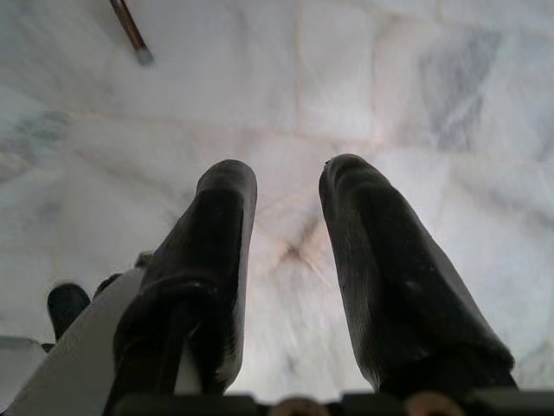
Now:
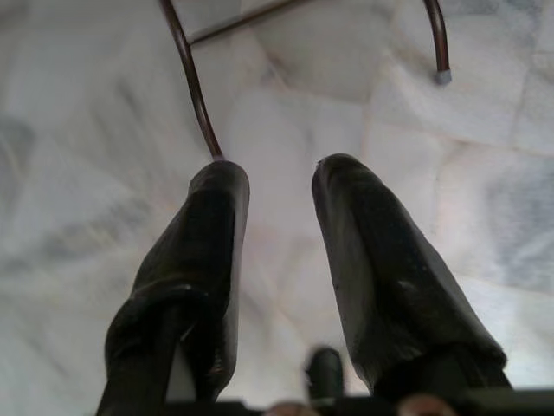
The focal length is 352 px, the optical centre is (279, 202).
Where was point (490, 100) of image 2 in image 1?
out of view
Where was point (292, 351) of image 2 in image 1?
[254, 242]
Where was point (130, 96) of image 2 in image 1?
out of view
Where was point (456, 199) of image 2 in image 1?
[392, 74]
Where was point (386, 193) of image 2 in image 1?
on the gripper
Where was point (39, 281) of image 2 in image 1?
out of view
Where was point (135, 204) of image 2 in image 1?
[47, 116]
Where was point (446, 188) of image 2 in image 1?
[382, 64]
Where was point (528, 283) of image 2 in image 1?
[456, 145]
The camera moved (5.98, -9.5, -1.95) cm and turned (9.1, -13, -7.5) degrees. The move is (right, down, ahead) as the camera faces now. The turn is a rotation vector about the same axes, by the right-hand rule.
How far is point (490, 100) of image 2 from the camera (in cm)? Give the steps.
Same point in image 1: out of view, so can't triangulate
Depth by eye ≈ 67.1 cm
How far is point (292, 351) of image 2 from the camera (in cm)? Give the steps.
Same point in image 1: (254, 242)
Lens distortion: small
Corrected for the turn = (254, 242) rotated by (-9.1, 13, 7.5) degrees = (326, 302)
Shift in y = 302 − 351 = -49 px
Pixels from centre = 302 − 202 = 100 px
Depth = (focal length × move down − pixels from centre × move ahead) ÷ shift = (352 × (-9.5) − 100 × (-1.95)) ÷ (-49) = (-3344 − (-195)) ÷ (-49) = -3149 ÷ (-49) = 64.3 cm
